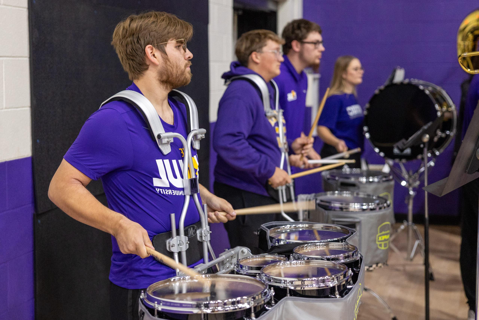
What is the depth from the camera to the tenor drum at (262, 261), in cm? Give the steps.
Edges: (234, 270), (287, 258)
Actual size across the line of sight ≈ 16.3 cm
Size in pixels = sqrt((287 - 234)^2 + (270 - 258)^2) = 54 px
Focal length ≈ 490 px
Distance from the camera = focal length * actual size / size in pixels = 490 * 16.3 / 54 = 147.9 cm
